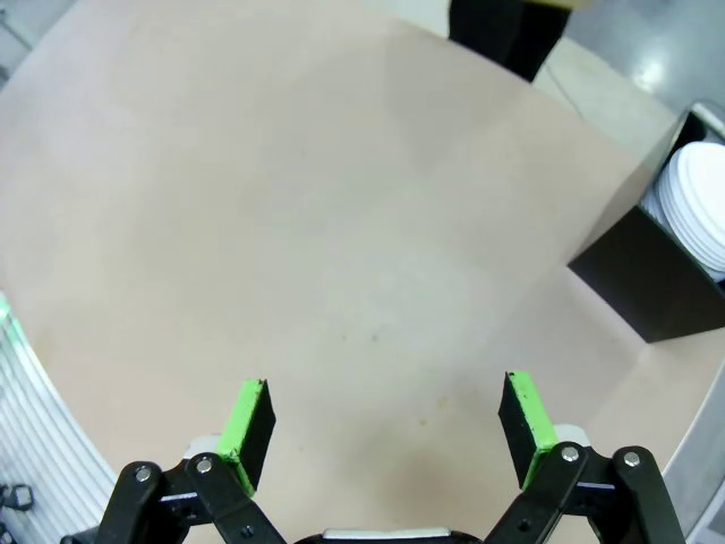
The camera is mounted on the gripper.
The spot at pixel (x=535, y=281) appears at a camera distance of 13 inches.
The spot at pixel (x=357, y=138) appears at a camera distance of 15 inches.
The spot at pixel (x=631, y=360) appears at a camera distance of 12 inches.
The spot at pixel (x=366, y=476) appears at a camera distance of 13 inches.
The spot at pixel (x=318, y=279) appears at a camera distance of 14 inches.
